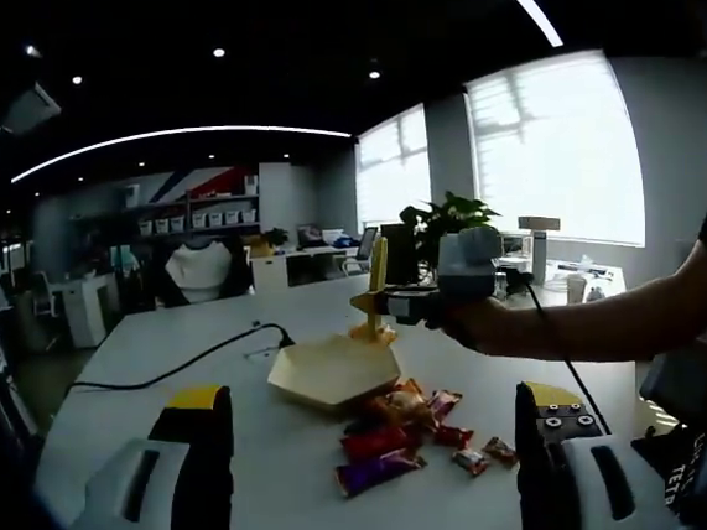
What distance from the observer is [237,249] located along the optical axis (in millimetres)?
1107

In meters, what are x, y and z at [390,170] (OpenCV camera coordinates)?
(0.513, -1.357, 3.527)

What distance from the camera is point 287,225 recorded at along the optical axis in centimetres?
498.2

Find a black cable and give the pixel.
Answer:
[182, 367]

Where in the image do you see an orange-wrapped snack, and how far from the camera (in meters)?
(388, 336), 0.344 meters

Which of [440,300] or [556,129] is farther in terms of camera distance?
[556,129]

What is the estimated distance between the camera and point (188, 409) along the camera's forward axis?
0.077m

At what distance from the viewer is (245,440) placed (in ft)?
0.798

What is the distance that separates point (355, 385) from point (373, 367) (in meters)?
0.057

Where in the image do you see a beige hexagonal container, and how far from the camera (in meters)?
[325, 373], 0.405 meters

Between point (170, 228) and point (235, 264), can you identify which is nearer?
point (235, 264)

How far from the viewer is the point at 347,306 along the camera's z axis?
797 mm

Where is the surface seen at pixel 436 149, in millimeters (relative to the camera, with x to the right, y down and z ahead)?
(936, -1354, 2701)

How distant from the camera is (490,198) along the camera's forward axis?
2250 millimetres

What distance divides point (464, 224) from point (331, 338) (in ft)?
1.949

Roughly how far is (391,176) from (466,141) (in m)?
1.346

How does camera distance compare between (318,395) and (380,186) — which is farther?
(380,186)

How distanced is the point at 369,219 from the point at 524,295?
3.460m

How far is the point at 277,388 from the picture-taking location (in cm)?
32.2

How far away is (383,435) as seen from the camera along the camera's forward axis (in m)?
0.241

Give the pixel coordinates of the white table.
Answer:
(110, 412)
